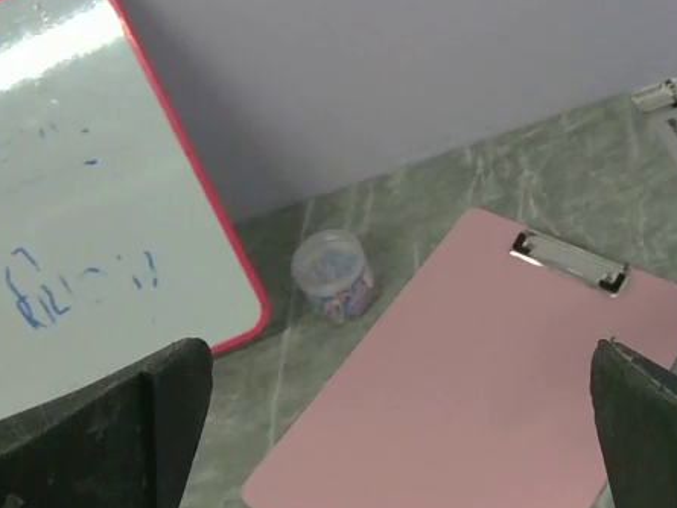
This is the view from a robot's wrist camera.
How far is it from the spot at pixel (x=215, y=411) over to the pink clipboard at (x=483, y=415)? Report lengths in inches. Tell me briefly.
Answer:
The spot at pixel (x=215, y=411) and the pink clipboard at (x=483, y=415) are 8.6 inches apart.
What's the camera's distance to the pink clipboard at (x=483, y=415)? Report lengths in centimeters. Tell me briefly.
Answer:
From the lens, the pink clipboard at (x=483, y=415) is about 46.2 centimeters away.
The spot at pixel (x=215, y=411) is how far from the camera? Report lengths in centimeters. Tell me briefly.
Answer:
Relative to the camera, the spot at pixel (x=215, y=411) sits at a depth of 54.7 centimeters.
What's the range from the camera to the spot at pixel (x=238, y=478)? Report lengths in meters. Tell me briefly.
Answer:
Relative to the camera, the spot at pixel (x=238, y=478) sits at a depth of 0.502 meters.
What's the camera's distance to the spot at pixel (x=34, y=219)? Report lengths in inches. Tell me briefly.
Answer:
The depth of the spot at pixel (x=34, y=219) is 20.8 inches.
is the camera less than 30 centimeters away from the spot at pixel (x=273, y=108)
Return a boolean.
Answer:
false
